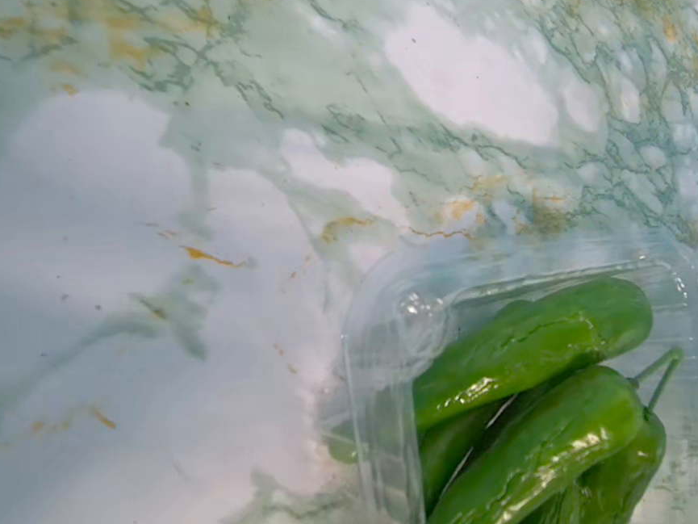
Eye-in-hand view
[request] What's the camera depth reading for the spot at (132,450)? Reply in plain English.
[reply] Depth: 5.0 in.
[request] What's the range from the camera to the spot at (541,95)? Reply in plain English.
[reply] That's 8.6 in.
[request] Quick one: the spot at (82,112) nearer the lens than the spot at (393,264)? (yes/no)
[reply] Yes
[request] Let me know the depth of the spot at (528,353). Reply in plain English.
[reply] Close to 5.9 in.
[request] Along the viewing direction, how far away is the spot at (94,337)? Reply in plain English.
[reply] 5.0 in from the camera.
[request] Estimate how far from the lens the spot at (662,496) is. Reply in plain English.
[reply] About 9.0 in.
